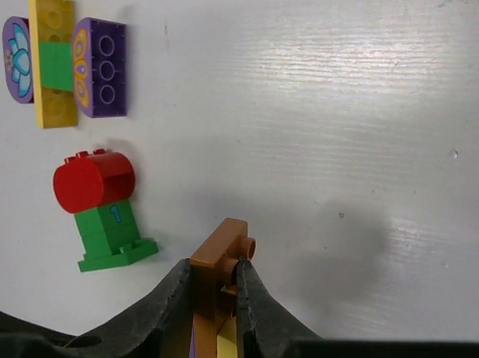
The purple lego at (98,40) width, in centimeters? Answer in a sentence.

The width across the purple lego at (98,40) works out to 3.4 centimeters.

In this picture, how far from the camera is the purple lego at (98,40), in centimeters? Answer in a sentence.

The purple lego at (98,40) has a depth from the camera of 26.0 centimeters.

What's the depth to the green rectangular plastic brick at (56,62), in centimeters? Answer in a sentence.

Seen from the camera, the green rectangular plastic brick at (56,62) lies at a depth of 28.1 centimeters.

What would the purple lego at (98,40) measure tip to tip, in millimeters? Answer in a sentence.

The longest measurement of the purple lego at (98,40) is around 62 millimeters.

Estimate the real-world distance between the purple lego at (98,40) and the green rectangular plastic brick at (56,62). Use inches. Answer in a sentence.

The distance from the purple lego at (98,40) to the green rectangular plastic brick at (56,62) is 1.7 inches.

